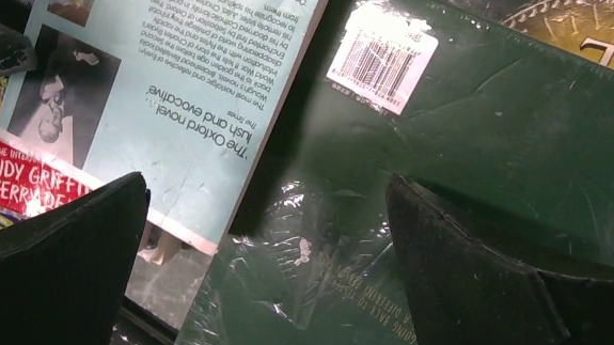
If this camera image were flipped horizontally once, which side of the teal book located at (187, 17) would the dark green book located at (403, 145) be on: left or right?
left

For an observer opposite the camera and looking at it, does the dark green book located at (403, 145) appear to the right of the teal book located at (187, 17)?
no

